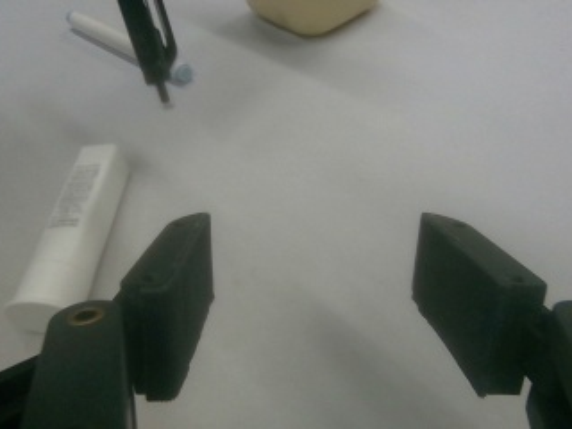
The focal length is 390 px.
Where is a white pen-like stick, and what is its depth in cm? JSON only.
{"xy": [109, 38], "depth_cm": 28.2}
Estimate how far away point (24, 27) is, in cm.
31.9
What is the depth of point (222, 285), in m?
0.161
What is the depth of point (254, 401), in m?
0.133
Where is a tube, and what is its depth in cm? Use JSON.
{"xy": [72, 233], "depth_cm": 15.6}
